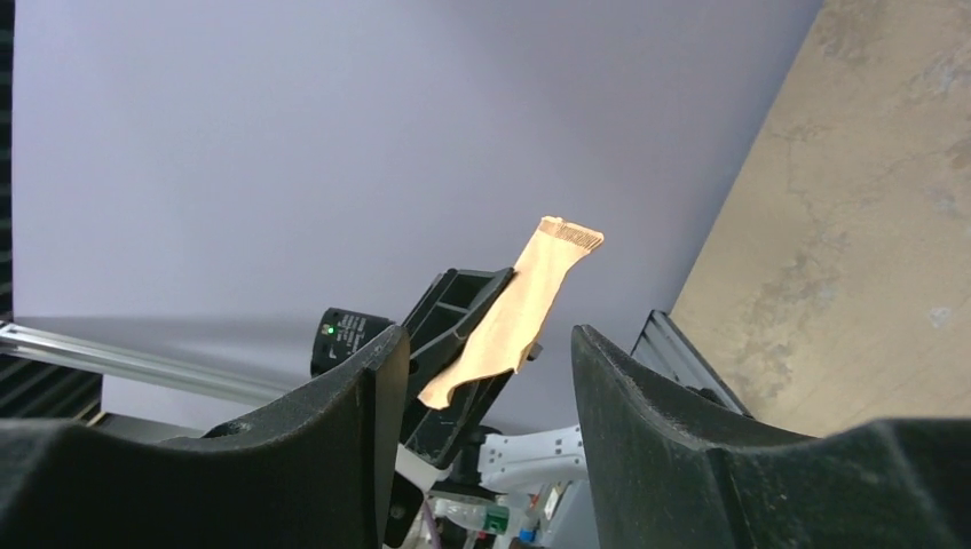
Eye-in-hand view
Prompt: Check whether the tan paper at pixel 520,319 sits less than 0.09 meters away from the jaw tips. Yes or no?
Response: yes

